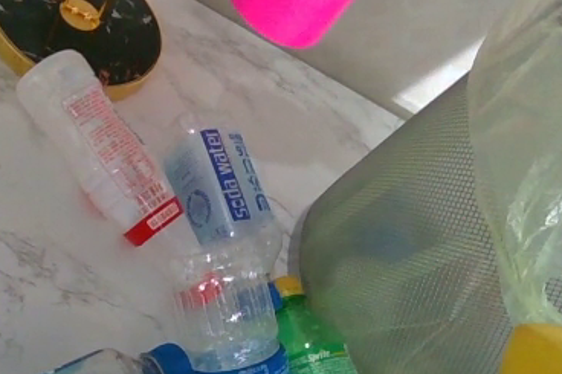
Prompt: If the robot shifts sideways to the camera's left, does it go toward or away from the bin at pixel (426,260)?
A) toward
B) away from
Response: B)

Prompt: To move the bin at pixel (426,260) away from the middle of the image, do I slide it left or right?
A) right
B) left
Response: A)

